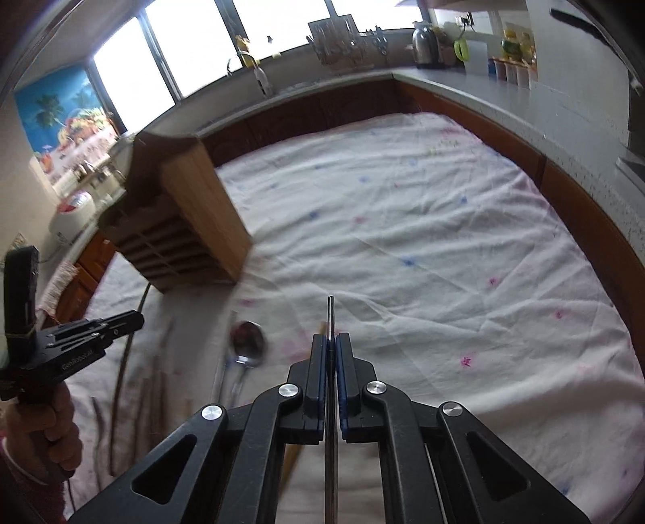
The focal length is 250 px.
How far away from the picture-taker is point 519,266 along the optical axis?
16.2 cm

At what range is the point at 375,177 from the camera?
0.978ft

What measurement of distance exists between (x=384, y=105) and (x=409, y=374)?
1.194 metres

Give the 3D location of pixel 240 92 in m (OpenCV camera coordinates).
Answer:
(-0.596, -1.266, 1.285)

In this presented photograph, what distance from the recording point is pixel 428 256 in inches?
7.77

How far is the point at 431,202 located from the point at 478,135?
0.340 m

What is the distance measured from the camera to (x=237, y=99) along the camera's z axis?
132.6 cm

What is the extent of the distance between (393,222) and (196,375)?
23.5 cm

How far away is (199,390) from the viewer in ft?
0.576

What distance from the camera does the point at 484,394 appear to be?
11.7 centimetres

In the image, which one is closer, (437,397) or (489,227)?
(437,397)

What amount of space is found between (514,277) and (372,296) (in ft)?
0.395

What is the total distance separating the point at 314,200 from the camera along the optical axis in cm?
29.9

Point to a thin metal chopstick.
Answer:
[329, 314]

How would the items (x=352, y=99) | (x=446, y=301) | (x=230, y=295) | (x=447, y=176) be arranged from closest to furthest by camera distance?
1. (x=446, y=301)
2. (x=230, y=295)
3. (x=447, y=176)
4. (x=352, y=99)

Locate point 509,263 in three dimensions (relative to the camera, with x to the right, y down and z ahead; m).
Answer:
(0.152, -0.011, 0.167)

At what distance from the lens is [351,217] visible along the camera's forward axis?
25.9 cm

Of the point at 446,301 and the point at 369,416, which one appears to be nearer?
the point at 369,416
